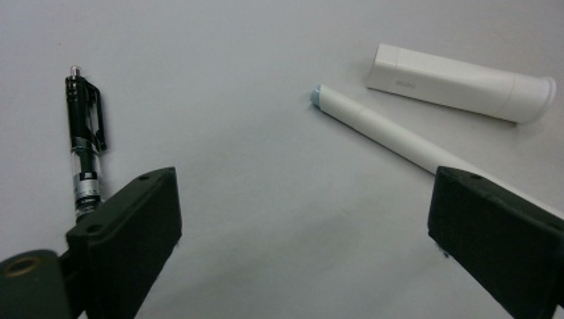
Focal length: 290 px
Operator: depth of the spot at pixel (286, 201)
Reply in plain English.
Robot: The distance from the camera to the spot at pixel (286, 201) is 13.6 cm.
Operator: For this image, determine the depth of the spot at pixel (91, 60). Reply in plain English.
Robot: The spot at pixel (91, 60) lies at roughly 17.9 cm from the camera.
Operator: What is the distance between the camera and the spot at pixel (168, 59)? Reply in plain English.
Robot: The range from the camera to the spot at pixel (168, 59) is 18.2 cm.
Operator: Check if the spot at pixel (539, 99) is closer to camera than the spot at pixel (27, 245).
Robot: no
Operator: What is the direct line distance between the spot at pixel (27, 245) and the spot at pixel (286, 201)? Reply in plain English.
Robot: Going straight from the spot at pixel (27, 245) to the spot at pixel (286, 201) covers 11.1 cm.
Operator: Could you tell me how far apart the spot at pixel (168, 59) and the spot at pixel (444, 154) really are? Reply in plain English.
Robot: The distance from the spot at pixel (168, 59) to the spot at pixel (444, 154) is 16.9 cm.
